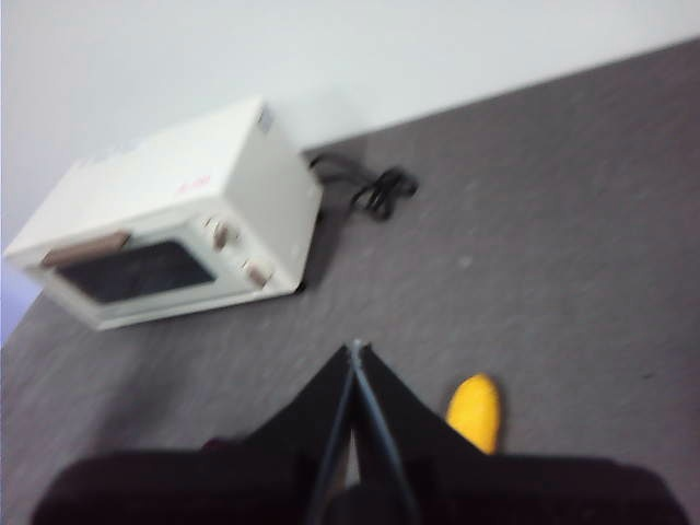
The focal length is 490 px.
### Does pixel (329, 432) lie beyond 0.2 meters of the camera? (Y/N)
N

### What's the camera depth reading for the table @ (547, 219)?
0.580 meters

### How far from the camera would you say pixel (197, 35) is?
0.785 meters

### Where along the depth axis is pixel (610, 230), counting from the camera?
0.534 meters

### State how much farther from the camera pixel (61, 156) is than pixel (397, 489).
0.943 meters

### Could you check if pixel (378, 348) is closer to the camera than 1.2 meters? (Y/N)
Y

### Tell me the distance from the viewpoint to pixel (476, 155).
0.711 meters

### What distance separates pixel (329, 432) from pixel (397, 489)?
0.015 meters

